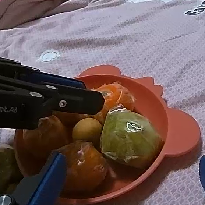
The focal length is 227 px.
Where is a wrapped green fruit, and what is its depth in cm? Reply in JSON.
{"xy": [130, 138], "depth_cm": 14.7}
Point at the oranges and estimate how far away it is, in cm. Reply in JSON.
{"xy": [83, 168], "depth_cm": 14.8}
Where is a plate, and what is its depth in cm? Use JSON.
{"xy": [182, 135], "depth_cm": 15.9}
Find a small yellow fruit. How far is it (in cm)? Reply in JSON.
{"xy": [86, 128], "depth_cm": 18.2}
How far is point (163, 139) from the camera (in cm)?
16.2
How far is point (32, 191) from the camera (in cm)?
8.2
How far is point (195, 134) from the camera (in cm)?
15.9
